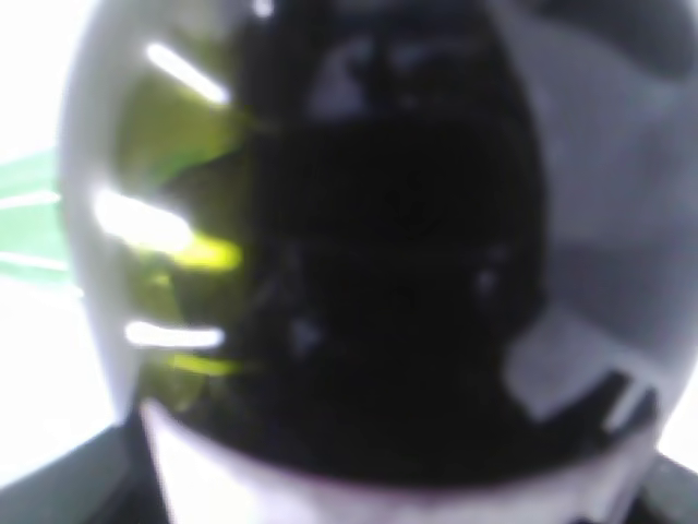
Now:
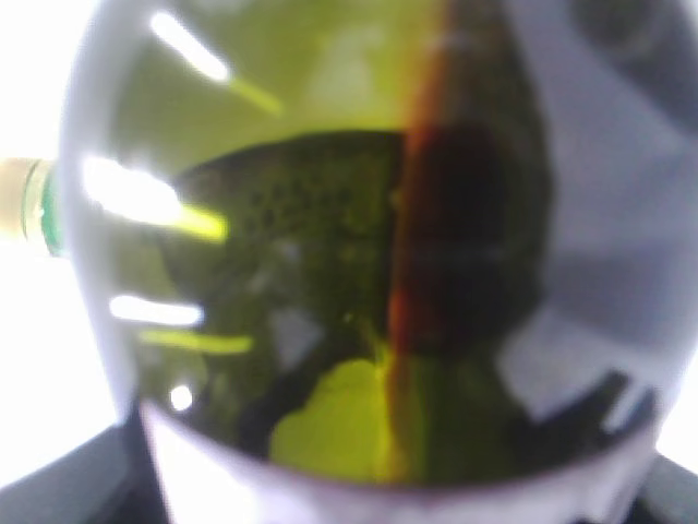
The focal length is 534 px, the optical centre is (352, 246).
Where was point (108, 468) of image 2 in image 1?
on the gripper
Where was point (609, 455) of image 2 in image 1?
on the gripper
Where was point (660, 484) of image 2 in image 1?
on the gripper
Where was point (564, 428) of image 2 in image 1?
on the gripper
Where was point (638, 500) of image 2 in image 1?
on the gripper
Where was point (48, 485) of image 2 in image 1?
on the gripper
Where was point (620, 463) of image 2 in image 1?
on the gripper
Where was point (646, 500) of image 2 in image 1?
on the gripper
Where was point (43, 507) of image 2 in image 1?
on the gripper
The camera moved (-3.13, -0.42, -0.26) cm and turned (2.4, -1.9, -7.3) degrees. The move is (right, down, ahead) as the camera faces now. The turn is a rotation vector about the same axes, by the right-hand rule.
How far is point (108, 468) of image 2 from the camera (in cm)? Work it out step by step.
Match in image 1: it moves with the camera, so can't triangulate
Depth by eye ~ 7.4 cm
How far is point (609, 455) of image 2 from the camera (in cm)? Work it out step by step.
Match in image 1: it moves with the camera, so can't triangulate
Depth by eye ~ 7.9 cm
